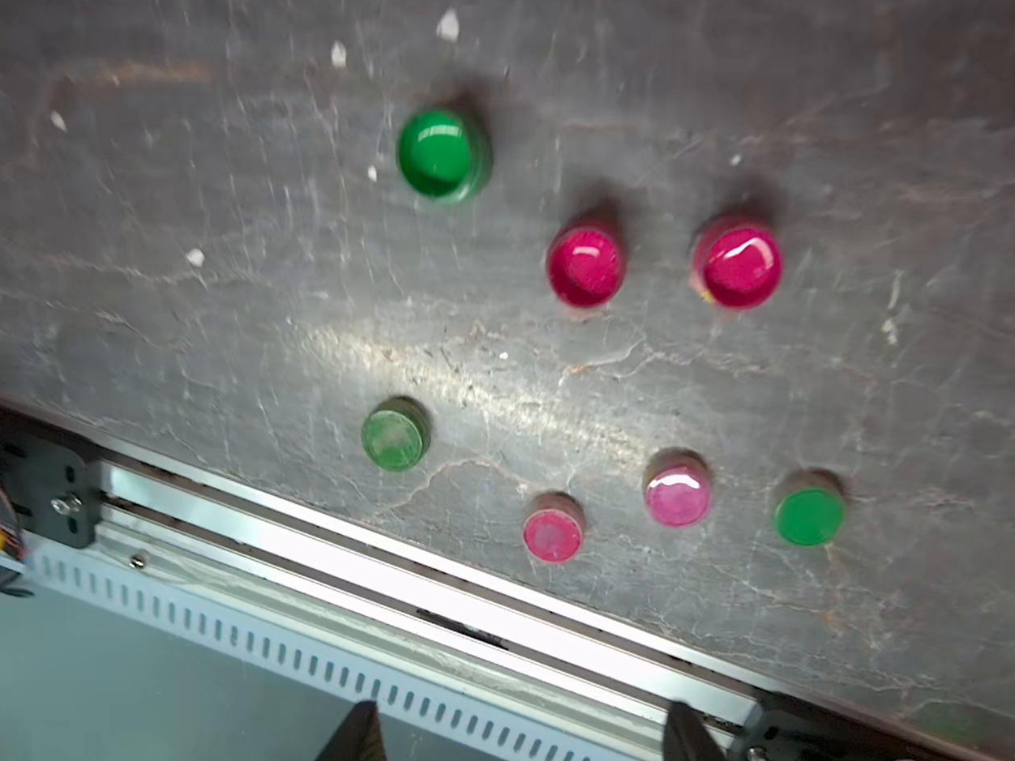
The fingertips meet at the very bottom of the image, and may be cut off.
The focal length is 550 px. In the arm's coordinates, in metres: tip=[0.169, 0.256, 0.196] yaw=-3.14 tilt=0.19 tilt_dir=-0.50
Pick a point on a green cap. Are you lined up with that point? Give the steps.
Green cap: at (394, 433)
Going straight down, the gripper lands at: (594, 393)
Offset right in the picture ≈ -0.099 m
Offset up in the picture ≈ -0.022 m
Picture right, in the arm's axes = (cos(yaw), sin(yaw)) = (cos(-3.14), sin(-3.14)) = (-1.000, -0.002)
Picture up, in the arm's axes = (-sin(yaw), cos(yaw)) = (0.002, -1.000)
Move = offset right × picture right + offset up × picture up = -0.099 × (-1.000, -0.002) + (-0.022) × (0.002, -1.000) = (0.099, 0.022) m
Target = tip + move = (0.169, 0.256) + (0.099, 0.022) = (0.268, 0.278) m
Length of the move = √(0.099² + 0.022²) = 0.101 m
Lined up (within 0.02 m)? 0.101 ≥ 0.02, so no
